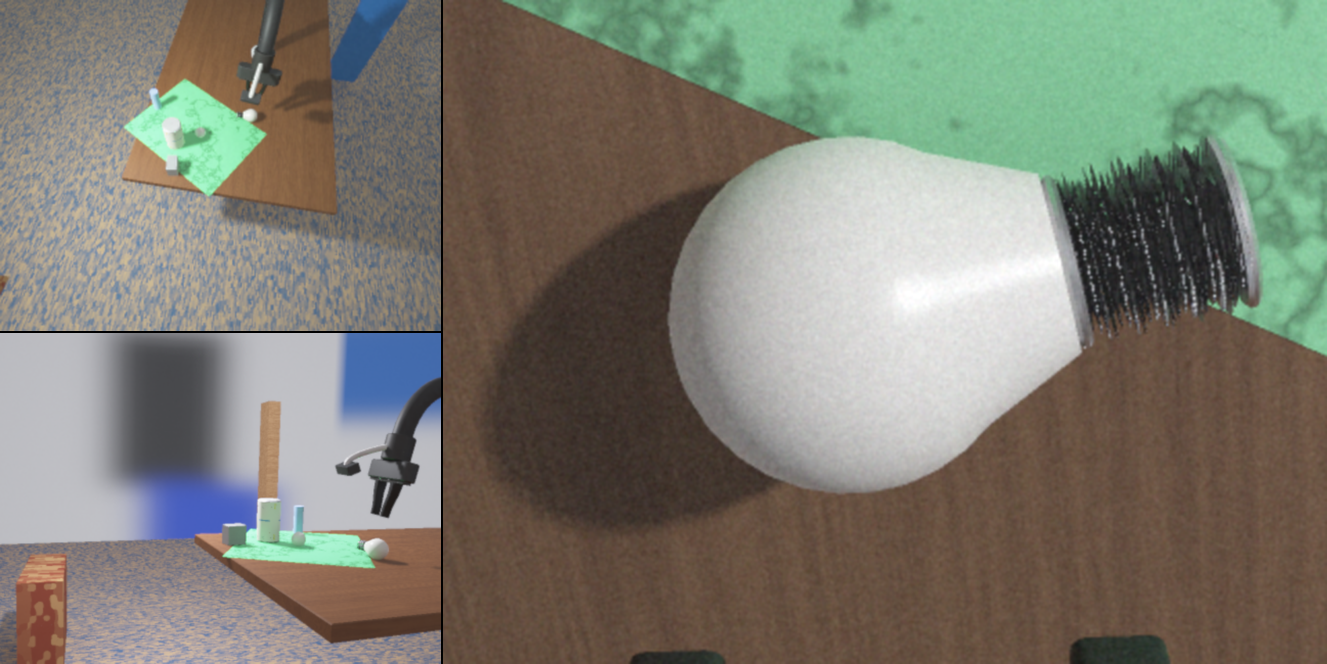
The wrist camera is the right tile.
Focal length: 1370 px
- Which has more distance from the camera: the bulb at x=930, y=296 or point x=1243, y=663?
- Point x=1243, y=663
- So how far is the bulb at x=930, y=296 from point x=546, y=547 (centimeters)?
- 10.3 cm
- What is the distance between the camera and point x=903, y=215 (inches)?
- 6.9 in
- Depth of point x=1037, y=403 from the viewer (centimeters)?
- 23.0 cm
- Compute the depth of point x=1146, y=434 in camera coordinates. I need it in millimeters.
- 233 mm
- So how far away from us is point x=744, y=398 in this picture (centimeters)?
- 17.8 cm
